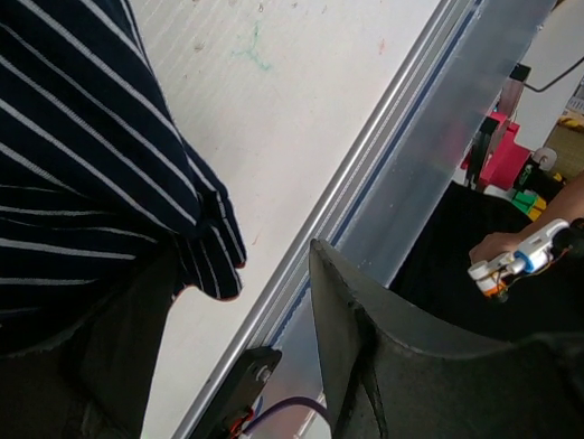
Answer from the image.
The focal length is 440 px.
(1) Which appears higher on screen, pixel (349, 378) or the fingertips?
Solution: In the image, the fingertips appear higher than pixel (349, 378).
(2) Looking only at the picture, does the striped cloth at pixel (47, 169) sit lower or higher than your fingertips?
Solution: In the picture, the striped cloth at pixel (47, 169) appears higher than the fingertips.
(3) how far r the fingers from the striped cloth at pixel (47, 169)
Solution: Distance is 7.2 cm.
